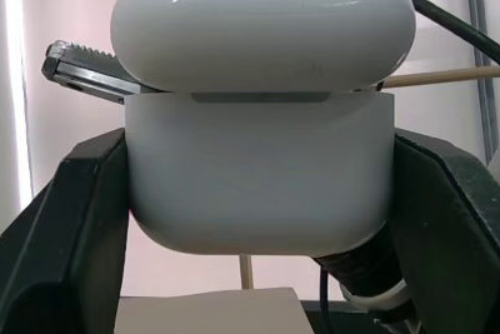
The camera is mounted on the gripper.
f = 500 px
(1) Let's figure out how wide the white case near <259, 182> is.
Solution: 28 millimetres
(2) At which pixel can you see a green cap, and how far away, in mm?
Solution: Not in frame
